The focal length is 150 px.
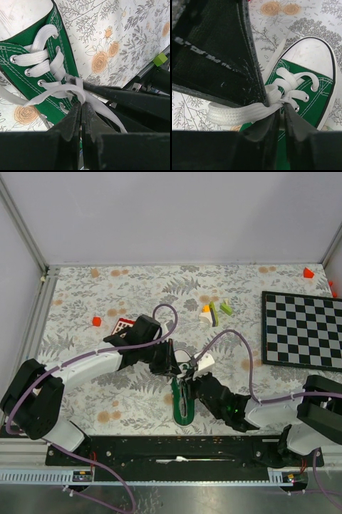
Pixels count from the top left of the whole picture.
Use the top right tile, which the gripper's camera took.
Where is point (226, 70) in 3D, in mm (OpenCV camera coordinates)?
(-18, -9, 99)

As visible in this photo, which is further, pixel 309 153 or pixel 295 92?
pixel 295 92

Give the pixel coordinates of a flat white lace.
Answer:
[237,113]

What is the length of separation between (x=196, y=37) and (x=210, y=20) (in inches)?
0.45

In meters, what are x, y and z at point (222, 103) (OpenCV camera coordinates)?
(-0.023, 0.013, 0.108)

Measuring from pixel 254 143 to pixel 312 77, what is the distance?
0.472 feet

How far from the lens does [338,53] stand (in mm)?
221

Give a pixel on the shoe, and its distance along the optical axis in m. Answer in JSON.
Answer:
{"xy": [315, 99], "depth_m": 0.170}

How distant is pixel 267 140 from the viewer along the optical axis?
0.239 feet

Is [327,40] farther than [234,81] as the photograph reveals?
Yes

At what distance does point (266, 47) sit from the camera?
262 mm

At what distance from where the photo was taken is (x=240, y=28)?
95 millimetres

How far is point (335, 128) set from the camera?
0.598 ft

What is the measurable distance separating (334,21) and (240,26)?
0.220 metres

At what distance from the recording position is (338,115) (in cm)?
18.7

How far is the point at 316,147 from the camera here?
0.033m

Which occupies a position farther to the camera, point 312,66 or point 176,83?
point 312,66

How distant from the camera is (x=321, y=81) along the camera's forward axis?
0.569 feet

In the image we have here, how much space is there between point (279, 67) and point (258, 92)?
0.269ft
